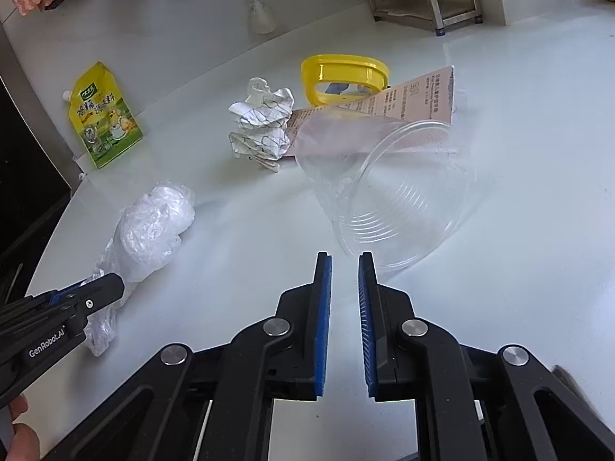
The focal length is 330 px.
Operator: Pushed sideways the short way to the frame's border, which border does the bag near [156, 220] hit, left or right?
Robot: left
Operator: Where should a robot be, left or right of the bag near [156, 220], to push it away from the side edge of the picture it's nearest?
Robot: left
